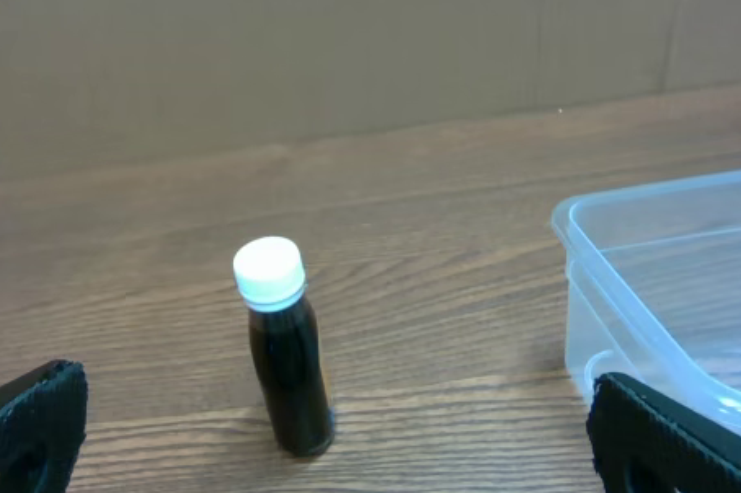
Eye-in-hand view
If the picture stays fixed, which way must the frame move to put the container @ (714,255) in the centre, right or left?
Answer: right
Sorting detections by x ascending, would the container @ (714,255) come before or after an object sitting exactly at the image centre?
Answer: after
